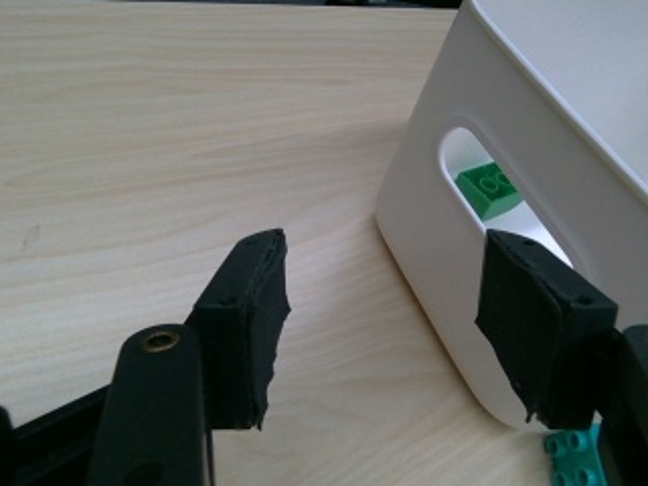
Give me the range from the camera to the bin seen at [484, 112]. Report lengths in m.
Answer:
0.166 m.
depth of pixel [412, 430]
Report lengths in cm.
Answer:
21.7 cm.
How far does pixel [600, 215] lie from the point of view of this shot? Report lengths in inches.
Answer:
5.2 in.
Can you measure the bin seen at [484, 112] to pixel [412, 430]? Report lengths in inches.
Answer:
6.1 in.
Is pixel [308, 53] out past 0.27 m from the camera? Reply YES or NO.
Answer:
YES.
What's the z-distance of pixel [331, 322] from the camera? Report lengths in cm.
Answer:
24.0 cm.
